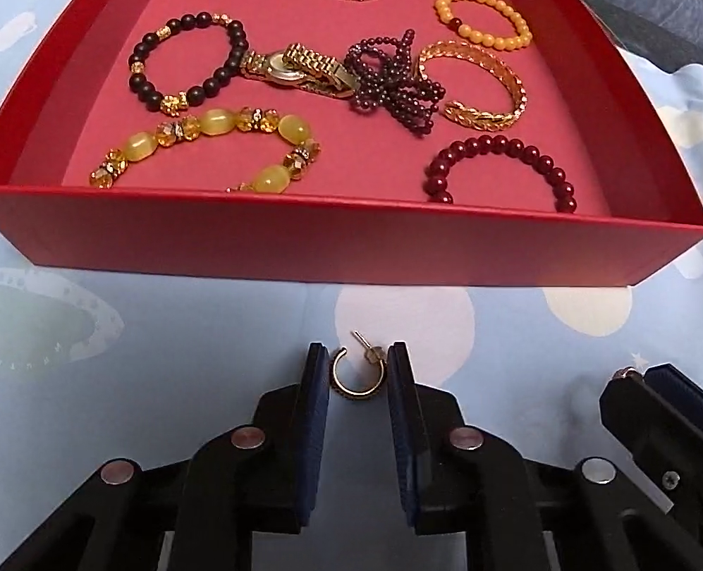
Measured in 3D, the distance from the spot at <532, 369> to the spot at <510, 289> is 0.030 m.
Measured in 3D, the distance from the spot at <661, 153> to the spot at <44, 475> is 0.250 m.
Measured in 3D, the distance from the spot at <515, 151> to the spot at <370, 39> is 0.086 m.
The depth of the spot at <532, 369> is 0.139 m.
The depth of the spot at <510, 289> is 0.150 m.
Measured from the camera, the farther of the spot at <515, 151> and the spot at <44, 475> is the spot at <515, 151>.
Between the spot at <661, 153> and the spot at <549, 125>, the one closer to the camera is the spot at <661, 153>.
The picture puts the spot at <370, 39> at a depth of 0.182 m.
